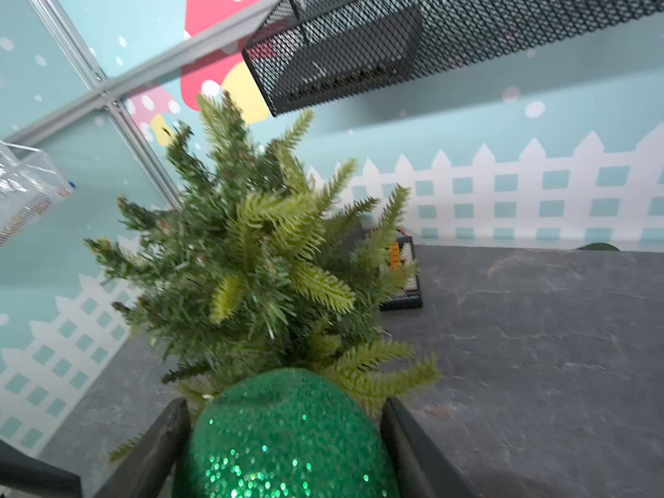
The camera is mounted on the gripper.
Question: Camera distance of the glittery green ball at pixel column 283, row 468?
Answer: About 65 mm.

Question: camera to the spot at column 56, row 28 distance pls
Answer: About 565 mm.

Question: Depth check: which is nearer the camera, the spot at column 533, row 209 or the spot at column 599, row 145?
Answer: The spot at column 599, row 145.

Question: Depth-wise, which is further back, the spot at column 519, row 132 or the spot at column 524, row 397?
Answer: The spot at column 519, row 132.

